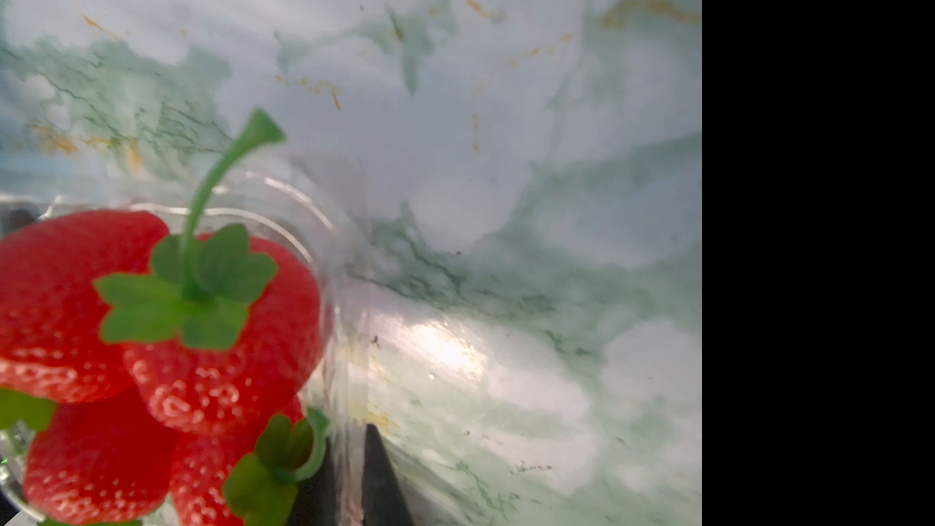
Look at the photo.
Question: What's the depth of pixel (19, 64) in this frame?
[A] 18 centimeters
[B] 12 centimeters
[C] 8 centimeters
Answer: B

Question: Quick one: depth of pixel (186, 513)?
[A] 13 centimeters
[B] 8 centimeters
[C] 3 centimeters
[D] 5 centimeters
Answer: B

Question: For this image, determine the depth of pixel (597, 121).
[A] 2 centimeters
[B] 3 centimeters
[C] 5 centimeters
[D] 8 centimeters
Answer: D

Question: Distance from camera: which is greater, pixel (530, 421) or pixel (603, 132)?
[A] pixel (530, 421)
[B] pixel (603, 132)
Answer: A

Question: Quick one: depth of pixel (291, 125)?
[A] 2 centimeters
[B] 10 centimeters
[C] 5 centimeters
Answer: B

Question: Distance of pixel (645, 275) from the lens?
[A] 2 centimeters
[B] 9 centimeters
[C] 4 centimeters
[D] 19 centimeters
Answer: B

